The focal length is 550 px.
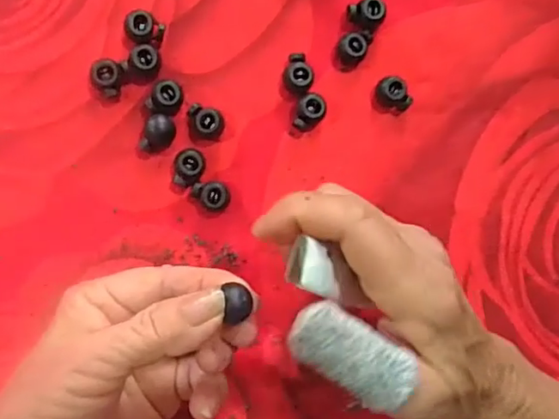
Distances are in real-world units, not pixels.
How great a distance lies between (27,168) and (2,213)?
25mm

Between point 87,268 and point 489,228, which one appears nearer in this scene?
point 87,268

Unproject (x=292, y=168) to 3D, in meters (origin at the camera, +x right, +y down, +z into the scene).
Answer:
(0.006, -0.021, 0.281)

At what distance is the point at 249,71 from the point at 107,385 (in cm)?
16.5

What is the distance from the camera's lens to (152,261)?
10.65 inches

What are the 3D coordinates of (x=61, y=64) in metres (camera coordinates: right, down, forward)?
(-0.107, -0.070, 0.262)

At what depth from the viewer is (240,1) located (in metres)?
0.28

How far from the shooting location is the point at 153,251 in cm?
27.0

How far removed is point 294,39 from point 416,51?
0.217 ft

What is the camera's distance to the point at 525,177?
307 millimetres

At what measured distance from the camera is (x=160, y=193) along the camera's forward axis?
27.2 centimetres

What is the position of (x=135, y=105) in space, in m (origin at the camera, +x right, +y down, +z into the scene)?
(-0.072, -0.052, 0.270)

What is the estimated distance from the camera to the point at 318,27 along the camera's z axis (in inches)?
11.21

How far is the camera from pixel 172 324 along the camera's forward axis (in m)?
0.20

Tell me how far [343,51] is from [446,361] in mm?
161

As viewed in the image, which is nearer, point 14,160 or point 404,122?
point 14,160

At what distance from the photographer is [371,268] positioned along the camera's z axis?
0.20 meters

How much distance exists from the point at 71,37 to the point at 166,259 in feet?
0.39

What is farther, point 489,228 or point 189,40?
point 489,228

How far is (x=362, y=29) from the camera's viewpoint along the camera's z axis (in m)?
0.28

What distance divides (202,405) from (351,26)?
19.7 cm
